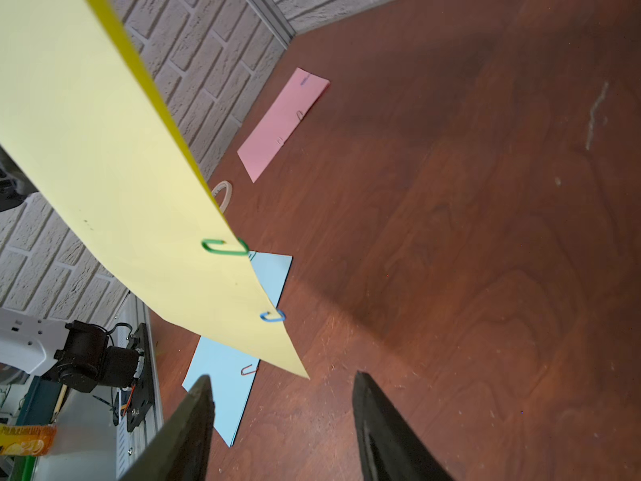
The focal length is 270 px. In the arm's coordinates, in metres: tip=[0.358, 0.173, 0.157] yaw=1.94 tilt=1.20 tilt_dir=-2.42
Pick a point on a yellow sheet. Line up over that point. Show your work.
Yellow sheet: at (41, 64)
Going straight down, the gripper lands at: (428, 412)
Error right in the image: about 0.009 m (measured parallel to the ground, though from here the point appears left of the landing spot)
Error up in the image: about 0.052 m
Image right, in the arm's axes = (cos(yaw), sin(yaw)) = (cos(1.94), sin(1.94)) = (-0.361, 0.933)
Image up, in the arm's axes = (-sin(yaw), cos(yaw)) = (-0.933, -0.361)
Move = error right * image right + error up * image up = 0.009 * (-0.361, 0.933) + 0.052 * (-0.933, -0.361) = (-0.052, -0.010) m
Goal = tip + move = (0.358, 0.173) + (-0.052, -0.010) = (0.306, 0.163) m
Distance to move = sqrt((-0.052)^2 + (-0.010)^2) = 0.053 m
Already lined up (within 0.02 m)? 0.053 >= 0.02, so no
